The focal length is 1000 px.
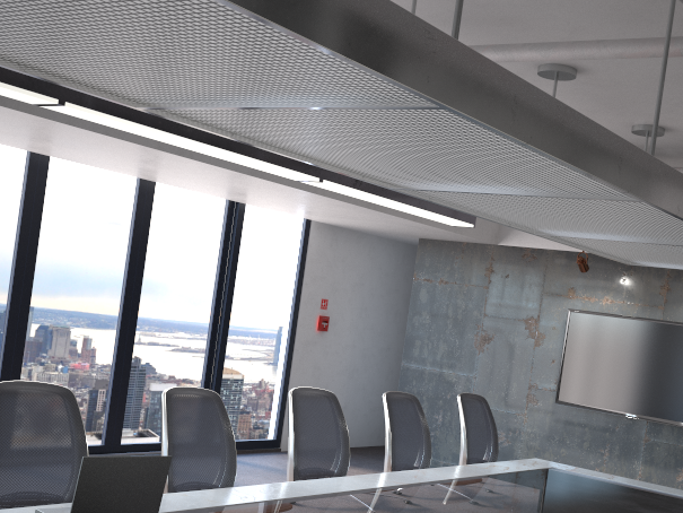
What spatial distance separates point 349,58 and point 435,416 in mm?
8578

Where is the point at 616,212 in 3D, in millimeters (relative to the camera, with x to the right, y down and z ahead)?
(1344, -213, 4844)

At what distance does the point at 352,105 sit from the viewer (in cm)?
312

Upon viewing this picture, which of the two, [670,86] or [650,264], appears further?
[650,264]

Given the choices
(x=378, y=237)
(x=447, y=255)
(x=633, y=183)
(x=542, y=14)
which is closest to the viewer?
(x=633, y=183)

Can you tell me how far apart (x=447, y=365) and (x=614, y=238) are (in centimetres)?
497

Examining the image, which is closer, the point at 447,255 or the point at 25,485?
the point at 25,485

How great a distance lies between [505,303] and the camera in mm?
10418

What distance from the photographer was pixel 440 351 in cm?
1082

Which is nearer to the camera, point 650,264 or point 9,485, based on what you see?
point 9,485

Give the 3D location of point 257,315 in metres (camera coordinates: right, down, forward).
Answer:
(-0.87, 0.62, 10.52)

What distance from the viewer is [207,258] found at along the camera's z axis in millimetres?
9968

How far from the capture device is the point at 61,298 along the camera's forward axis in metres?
8.66

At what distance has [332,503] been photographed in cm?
470

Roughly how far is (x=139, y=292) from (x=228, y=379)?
4.89 feet

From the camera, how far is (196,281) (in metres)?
9.89

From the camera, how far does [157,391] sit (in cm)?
958

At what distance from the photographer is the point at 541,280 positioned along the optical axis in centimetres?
1020

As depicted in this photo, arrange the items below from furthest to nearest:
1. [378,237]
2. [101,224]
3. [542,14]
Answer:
[378,237] > [101,224] > [542,14]

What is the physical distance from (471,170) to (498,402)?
6.52 metres

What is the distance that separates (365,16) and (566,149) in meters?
1.23

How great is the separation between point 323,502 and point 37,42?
2591 millimetres

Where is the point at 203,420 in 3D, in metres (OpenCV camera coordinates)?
(-0.69, 0.83, 5.05)
